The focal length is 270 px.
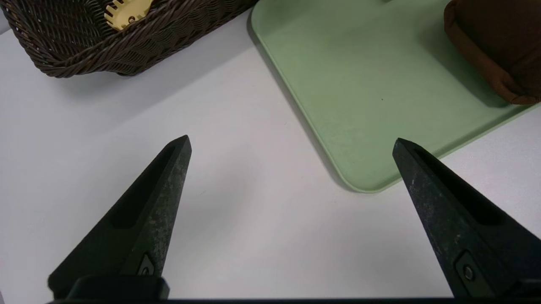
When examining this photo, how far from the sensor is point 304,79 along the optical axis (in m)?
0.325

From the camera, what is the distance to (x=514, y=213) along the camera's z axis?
0.913 ft

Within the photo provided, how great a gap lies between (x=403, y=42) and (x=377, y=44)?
30mm

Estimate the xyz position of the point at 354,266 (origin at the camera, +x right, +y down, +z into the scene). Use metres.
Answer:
(0.091, 0.120, 0.290)

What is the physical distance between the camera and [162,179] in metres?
0.092

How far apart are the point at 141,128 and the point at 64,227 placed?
0.155m

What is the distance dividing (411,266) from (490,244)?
251 millimetres

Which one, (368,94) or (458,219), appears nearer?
(458,219)

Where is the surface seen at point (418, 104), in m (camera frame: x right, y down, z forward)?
(0.167, -0.055, 0.305)

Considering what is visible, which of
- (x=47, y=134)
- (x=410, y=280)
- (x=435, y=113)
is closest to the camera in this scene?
(x=410, y=280)

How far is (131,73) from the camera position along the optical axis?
34.1 cm

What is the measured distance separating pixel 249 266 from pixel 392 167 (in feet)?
0.633

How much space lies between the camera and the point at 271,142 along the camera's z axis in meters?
0.321

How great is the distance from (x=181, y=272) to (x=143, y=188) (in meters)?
0.262

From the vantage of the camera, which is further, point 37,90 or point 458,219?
point 37,90

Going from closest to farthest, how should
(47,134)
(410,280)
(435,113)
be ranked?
(410,280) < (435,113) < (47,134)

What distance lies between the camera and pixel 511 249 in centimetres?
6.8

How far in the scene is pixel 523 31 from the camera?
0.805 feet

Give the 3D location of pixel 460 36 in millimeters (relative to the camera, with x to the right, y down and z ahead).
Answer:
(196, -121, 278)

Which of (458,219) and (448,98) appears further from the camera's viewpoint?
(448,98)

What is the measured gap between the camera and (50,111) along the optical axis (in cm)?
36.3

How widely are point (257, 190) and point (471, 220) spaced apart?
0.249 meters

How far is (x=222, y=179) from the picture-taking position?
12.65 inches
